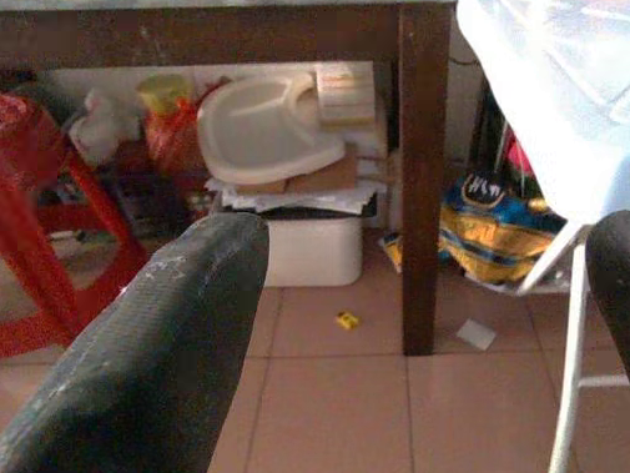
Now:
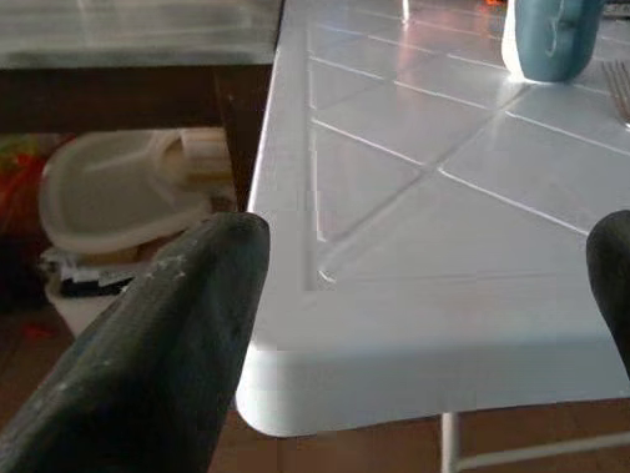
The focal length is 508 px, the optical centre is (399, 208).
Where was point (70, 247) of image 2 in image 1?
[227, 179]
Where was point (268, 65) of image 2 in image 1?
[453, 2]
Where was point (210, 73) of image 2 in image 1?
[399, 10]
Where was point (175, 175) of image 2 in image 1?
[310, 120]
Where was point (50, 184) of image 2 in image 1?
[206, 125]
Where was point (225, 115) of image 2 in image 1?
[404, 51]
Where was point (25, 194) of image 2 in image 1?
[185, 134]
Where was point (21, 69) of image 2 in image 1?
[249, 7]
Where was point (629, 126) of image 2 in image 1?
out of view
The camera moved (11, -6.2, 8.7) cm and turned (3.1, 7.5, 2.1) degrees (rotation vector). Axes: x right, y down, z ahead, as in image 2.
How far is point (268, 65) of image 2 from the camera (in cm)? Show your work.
Same point in image 1: (453, 2)
Lens distortion: small
Without the rotation = (453, 2) rotated by (-3.1, -7.5, -2.1) degrees = (379, 34)
Shift in x = 379 - 268 = 111 px
Pixels from centre = 379 - 399 = -20 px
Depth = (focal length × move right - pixels from centre × move ahead) / shift = (508 × 11 - (-20) × 8.7) / 111 = (5588 - (-174)) / 111 = 5762 / 111 = 51.9 cm
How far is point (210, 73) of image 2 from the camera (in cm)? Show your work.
Same point in image 1: (399, 10)
Lens distortion: small
Without the rotation = (399, 10) rotated by (-3.1, -7.5, -2.1) degrees = (326, 41)
Shift in x = 326 - 210 = 116 px
Pixels from centre = 326 - 399 = -73 px
Depth = (focal length × move right - pixels from centre × move ahead) / shift = (508 × 11 - (-73) × 8.7) / 116 = (5588 - (-635.1)) / 116 = 6223.1 / 116 = 53.6 cm
